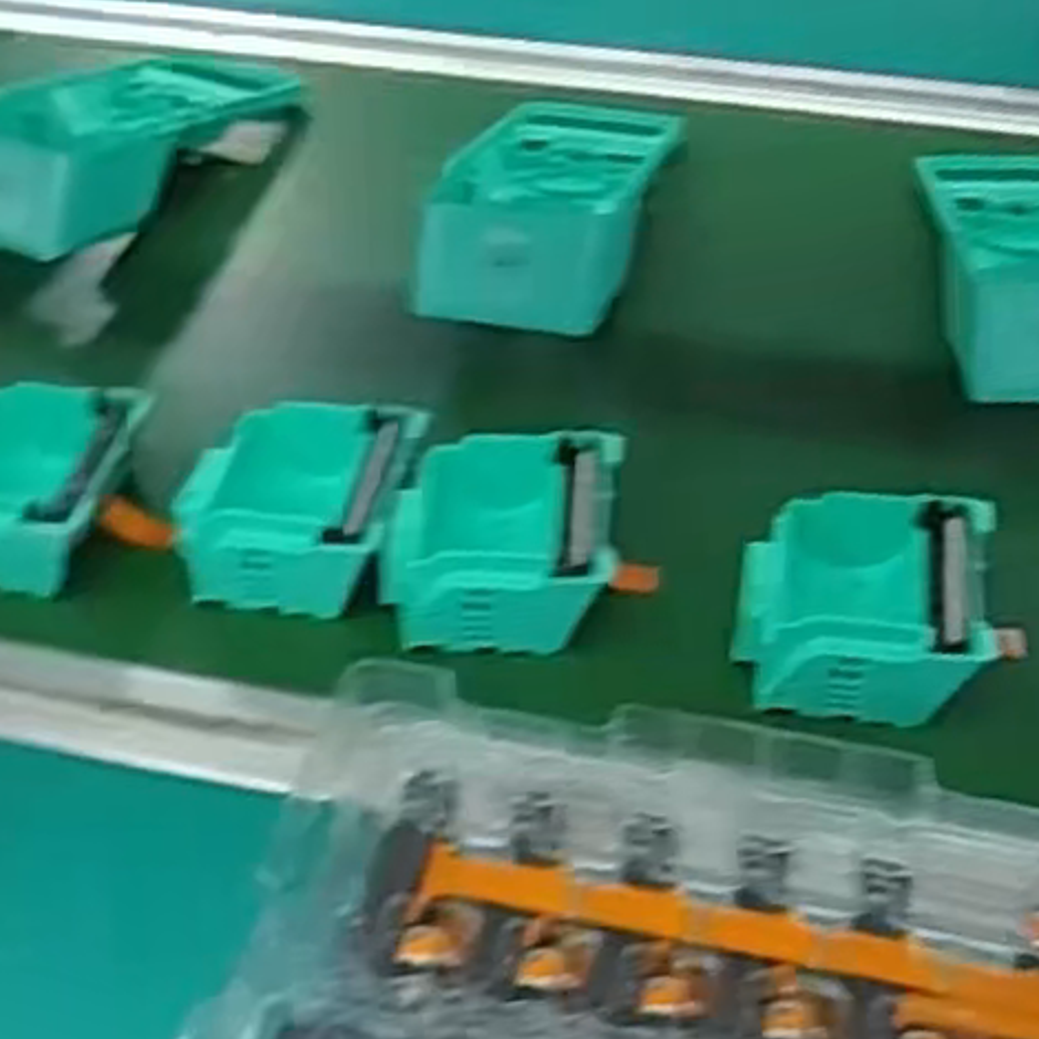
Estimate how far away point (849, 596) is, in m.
0.505
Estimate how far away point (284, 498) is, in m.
0.542
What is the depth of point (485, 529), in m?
0.528
